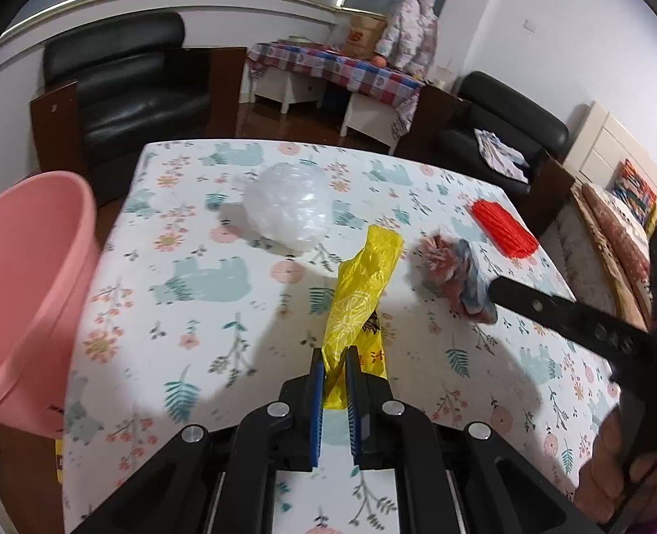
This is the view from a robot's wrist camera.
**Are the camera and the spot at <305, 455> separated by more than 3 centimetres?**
yes

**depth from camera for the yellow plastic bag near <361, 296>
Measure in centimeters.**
13

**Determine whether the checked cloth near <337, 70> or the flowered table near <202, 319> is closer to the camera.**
flowered table

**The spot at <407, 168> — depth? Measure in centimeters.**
34

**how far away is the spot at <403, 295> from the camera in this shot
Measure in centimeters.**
20

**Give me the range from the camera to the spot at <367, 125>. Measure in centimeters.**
157

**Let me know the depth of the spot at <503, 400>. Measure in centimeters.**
15

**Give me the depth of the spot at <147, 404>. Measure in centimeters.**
11

